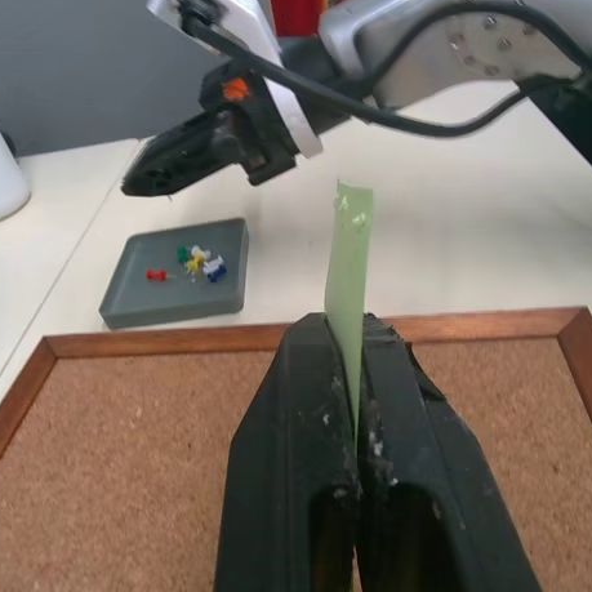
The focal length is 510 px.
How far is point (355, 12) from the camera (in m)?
0.24
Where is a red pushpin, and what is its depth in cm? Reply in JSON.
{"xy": [154, 275], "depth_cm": 34.1}
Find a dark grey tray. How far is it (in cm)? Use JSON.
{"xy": [133, 302], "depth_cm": 32.4}
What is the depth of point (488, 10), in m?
0.22
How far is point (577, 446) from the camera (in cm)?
19.3
